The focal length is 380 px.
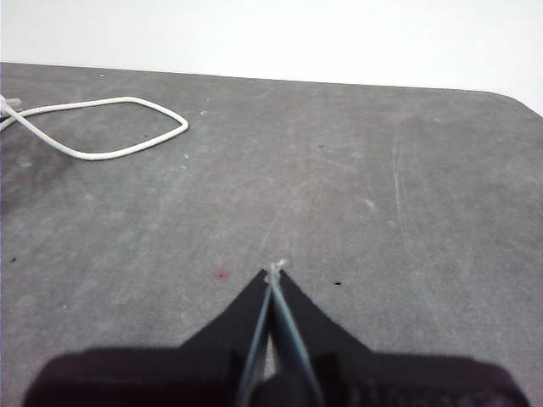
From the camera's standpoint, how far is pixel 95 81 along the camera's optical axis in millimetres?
641

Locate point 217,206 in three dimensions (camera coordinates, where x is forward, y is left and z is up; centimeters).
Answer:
(36.2, 5.8, -0.4)

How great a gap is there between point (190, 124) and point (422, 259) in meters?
0.35

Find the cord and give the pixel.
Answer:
(102,127)

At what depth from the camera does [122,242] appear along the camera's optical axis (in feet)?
1.02

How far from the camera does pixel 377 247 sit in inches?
12.81

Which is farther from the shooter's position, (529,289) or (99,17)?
(99,17)

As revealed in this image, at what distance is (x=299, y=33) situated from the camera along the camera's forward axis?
676 millimetres

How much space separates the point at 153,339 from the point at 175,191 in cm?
17.3

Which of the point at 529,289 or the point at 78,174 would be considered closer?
the point at 529,289

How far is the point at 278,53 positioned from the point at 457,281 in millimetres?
537

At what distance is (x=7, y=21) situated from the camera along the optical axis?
67.2 cm

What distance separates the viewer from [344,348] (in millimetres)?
81

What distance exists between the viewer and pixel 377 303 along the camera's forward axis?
0.27m

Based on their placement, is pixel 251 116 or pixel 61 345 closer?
pixel 61 345

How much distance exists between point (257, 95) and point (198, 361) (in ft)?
2.02

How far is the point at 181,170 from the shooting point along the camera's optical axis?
0.41m

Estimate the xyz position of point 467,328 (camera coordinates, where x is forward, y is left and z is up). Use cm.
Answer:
(26.0, -12.7, -8.5)
